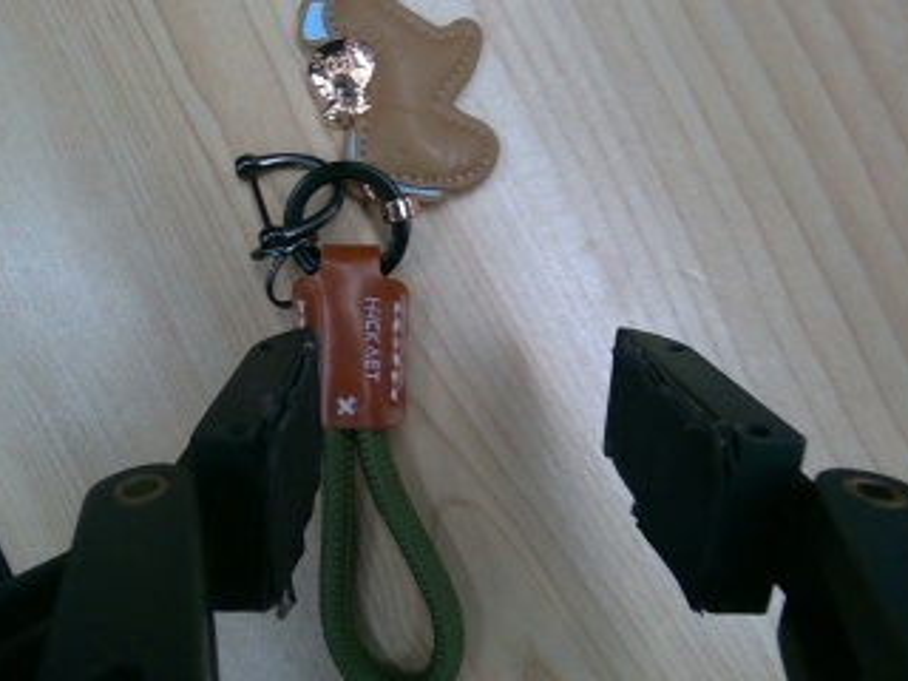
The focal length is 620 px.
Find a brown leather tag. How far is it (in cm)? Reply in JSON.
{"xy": [350, 302], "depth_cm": 13.1}
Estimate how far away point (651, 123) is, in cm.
14.3
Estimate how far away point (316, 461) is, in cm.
9.7
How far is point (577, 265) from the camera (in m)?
0.143
